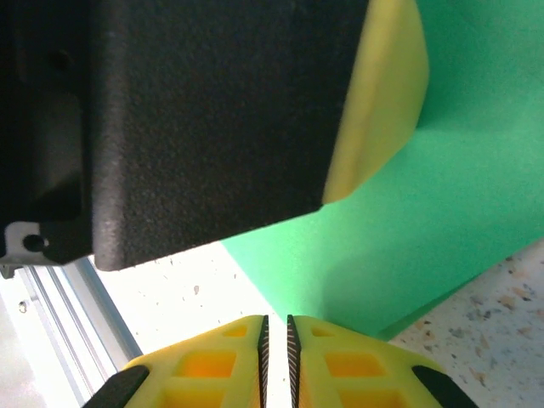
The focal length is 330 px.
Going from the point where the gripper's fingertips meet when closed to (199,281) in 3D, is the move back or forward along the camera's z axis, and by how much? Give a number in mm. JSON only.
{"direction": "forward", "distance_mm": 46}

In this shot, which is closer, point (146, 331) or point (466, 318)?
point (466, 318)

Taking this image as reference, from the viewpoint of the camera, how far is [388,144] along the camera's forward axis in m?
0.061

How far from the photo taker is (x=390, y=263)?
3.49 inches

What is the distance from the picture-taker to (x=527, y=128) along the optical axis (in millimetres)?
68

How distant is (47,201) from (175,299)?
0.113m

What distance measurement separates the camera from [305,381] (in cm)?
6.0

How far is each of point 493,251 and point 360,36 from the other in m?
0.058

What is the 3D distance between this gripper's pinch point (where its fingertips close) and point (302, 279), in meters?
0.020

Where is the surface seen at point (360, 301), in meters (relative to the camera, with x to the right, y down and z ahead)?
(0.025, 0.027, 0.095)

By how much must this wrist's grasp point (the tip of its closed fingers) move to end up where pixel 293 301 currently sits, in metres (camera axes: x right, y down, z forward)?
(0.005, -0.004, 0.017)

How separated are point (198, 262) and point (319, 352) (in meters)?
0.081

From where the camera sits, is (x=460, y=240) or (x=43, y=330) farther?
(x=43, y=330)

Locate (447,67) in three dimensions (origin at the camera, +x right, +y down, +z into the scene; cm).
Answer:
(4.0, -3.2, 7.5)

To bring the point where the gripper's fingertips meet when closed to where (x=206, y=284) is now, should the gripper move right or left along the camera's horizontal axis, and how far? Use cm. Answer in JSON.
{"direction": "left", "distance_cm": 2.8}

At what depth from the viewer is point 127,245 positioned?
0.150ft

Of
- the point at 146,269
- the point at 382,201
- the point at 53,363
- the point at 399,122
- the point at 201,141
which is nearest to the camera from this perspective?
the point at 201,141

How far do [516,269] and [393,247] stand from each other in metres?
0.027

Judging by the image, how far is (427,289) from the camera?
8.4cm

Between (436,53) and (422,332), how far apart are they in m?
0.069

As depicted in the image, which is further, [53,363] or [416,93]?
[53,363]

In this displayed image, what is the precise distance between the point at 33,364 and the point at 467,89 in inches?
14.04

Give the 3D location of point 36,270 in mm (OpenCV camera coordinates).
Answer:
(-186, 50, 259)

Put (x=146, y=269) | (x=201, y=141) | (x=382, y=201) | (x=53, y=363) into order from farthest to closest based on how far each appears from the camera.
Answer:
(x=53, y=363)
(x=146, y=269)
(x=382, y=201)
(x=201, y=141)

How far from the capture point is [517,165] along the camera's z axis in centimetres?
6.9

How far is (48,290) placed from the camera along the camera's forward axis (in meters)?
0.248

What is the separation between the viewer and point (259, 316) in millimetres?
86
